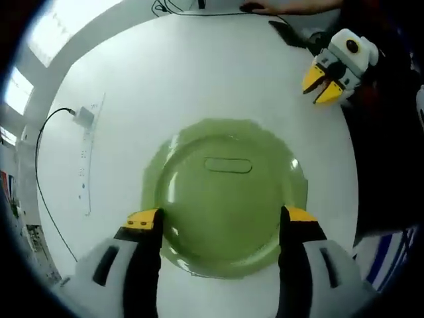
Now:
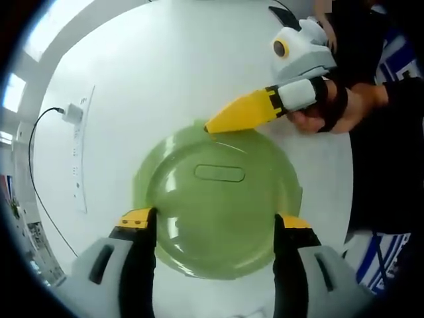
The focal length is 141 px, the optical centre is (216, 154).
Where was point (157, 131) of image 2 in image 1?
[164, 131]
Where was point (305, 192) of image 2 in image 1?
[310, 184]
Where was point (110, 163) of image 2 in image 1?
[117, 163]
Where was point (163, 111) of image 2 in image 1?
[171, 113]
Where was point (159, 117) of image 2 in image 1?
[167, 119]
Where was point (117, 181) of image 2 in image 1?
[124, 180]
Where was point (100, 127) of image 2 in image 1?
[108, 130]
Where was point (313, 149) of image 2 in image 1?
[314, 142]
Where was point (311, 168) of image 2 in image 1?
[314, 160]
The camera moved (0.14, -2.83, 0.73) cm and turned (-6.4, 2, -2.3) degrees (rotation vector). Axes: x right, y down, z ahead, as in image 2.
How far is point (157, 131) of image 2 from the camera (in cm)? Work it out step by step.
Same point in image 1: (164, 131)
Lens distortion: too large to triangulate
Estimated depth ~ 19.5 cm
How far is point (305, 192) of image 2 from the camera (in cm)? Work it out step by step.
Same point in image 1: (310, 184)
Lens distortion: too large to triangulate
Estimated depth ~ 18.7 cm
